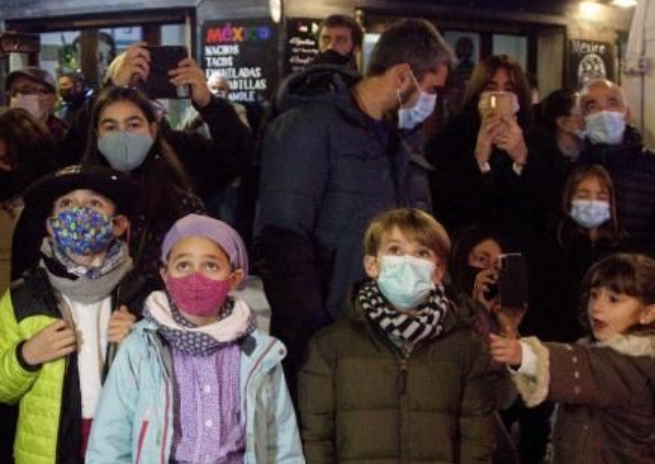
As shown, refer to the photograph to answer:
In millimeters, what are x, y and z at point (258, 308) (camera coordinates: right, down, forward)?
(-447, 490, 7335)

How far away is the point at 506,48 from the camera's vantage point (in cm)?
1338

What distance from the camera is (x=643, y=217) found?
19.3 feet

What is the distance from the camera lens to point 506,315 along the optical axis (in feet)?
14.1

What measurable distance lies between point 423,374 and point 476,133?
7.62 feet

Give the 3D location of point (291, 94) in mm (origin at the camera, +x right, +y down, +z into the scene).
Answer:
(-154, -566, 4766)

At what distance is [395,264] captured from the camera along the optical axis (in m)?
3.76

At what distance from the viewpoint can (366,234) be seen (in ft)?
13.1

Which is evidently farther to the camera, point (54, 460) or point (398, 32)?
point (398, 32)

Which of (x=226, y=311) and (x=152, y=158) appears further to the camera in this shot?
(x=152, y=158)

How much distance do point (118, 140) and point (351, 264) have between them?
1017mm

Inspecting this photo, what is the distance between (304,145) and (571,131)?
7.79 feet

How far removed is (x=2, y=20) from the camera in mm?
11892

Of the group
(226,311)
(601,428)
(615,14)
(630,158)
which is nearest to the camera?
(226,311)

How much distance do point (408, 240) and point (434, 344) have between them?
0.36 metres

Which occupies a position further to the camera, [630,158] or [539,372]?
[630,158]

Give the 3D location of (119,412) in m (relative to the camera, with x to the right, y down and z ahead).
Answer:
(-0.64, 0.55, 3.45)

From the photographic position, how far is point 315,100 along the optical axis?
4511mm

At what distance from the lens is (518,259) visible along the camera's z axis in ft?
14.0

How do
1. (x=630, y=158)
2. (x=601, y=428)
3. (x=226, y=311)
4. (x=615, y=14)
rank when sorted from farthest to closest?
1. (x=615, y=14)
2. (x=630, y=158)
3. (x=601, y=428)
4. (x=226, y=311)

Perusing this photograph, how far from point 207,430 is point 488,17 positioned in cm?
985

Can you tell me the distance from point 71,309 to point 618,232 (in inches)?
112

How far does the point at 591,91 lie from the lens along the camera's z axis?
6.09 meters
